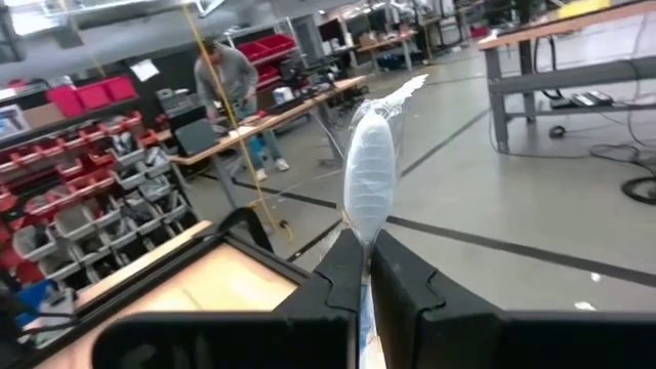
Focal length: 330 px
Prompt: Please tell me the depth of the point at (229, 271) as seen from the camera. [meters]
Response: 0.583 m

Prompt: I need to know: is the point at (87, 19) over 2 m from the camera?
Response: Yes

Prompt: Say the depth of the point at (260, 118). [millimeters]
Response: 2576 mm

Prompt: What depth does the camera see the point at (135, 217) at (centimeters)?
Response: 200.2 cm

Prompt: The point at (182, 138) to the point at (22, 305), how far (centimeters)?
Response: 165.0 cm

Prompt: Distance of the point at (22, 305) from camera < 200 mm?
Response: No

